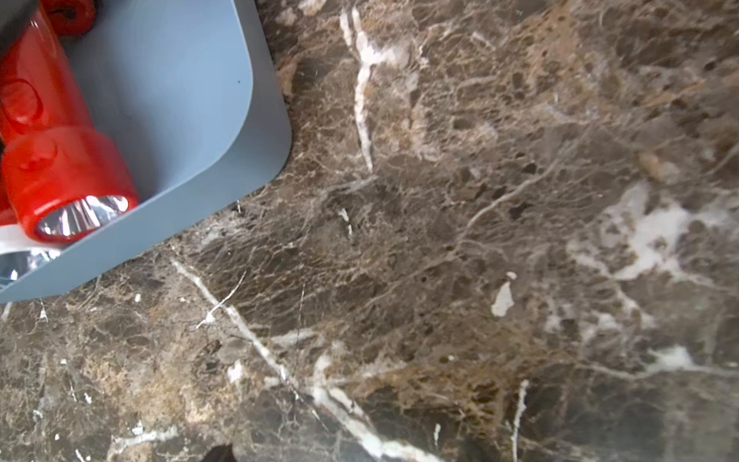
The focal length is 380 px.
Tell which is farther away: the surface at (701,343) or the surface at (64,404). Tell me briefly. The surface at (64,404) is the more distant one.
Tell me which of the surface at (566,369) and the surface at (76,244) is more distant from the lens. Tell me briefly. It's the surface at (76,244).
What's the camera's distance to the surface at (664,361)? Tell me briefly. Its depth is about 117 mm.
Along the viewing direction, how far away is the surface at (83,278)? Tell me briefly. The depth is 179 mm.
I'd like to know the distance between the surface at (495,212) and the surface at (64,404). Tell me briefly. Around 232 mm.
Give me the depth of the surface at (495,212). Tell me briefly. Roughly 138 mm.
